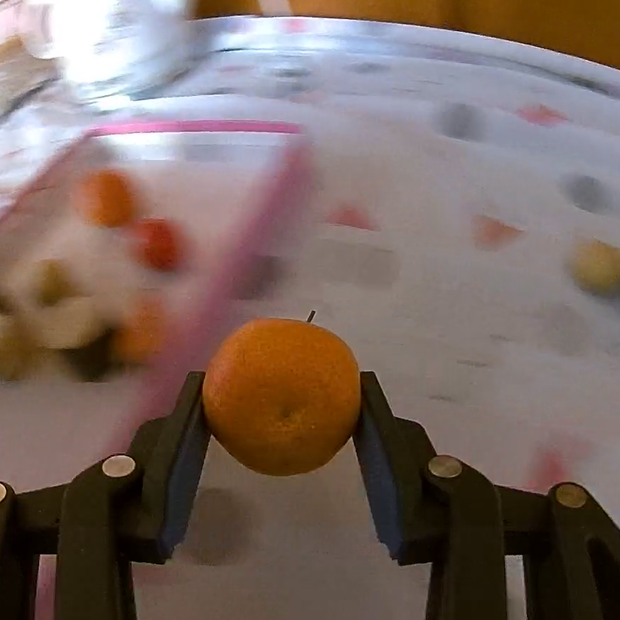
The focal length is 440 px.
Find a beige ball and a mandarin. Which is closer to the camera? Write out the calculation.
Beige ball: at (601, 264), depth ≈ 17.3 cm
Mandarin: at (283, 403), depth ≈ 9.7 cm
Depths: 9.7 < 17.3
Answer: mandarin
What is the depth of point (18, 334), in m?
0.186
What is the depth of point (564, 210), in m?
0.221
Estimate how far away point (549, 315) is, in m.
0.179
